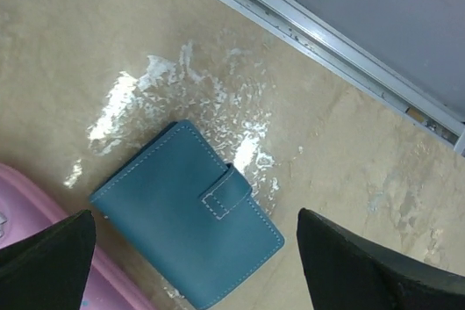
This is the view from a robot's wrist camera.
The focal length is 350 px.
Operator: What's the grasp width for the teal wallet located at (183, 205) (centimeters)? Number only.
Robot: 10.5
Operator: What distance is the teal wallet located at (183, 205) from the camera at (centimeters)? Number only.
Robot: 21.0
